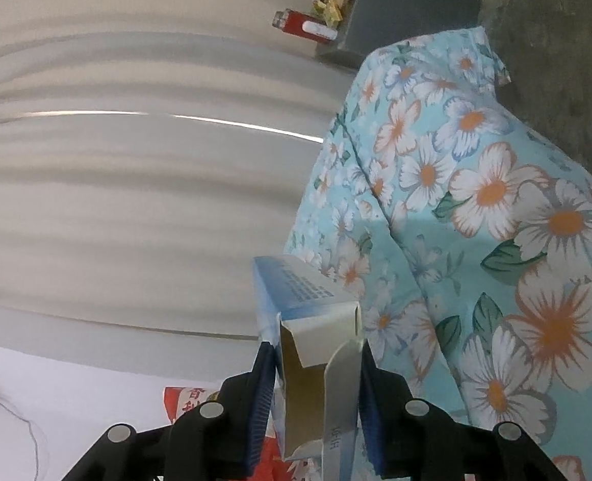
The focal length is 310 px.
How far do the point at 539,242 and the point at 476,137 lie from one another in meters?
0.087

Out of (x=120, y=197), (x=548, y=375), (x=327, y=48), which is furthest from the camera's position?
(x=120, y=197)

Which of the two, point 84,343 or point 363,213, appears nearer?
point 363,213

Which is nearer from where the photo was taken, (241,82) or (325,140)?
(325,140)

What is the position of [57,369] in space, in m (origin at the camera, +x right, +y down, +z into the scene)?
(-1.169, 0.575, 1.093)

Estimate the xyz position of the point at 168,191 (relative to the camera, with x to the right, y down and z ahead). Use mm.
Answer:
(-496, -198, 1142)

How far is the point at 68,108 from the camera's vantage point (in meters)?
0.851

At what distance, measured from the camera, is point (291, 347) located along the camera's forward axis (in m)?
0.092

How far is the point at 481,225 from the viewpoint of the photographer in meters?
0.164

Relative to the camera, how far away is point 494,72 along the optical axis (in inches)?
13.71

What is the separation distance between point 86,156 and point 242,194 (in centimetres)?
64.7

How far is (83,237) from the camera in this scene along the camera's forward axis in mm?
1131

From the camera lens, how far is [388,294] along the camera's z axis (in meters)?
0.239

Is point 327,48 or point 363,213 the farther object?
point 327,48

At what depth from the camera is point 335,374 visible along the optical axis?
0.286 feet

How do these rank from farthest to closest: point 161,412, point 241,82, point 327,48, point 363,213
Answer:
1. point 161,412
2. point 241,82
3. point 327,48
4. point 363,213

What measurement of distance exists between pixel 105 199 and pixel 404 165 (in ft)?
3.932

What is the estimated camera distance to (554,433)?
0.276 feet

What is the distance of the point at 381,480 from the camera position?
0.611 feet

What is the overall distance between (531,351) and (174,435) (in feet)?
0.503

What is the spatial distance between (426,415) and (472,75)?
17.64 inches

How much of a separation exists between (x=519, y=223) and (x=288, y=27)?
966 millimetres

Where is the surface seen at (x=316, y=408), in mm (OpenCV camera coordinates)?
(6, 54, 91)
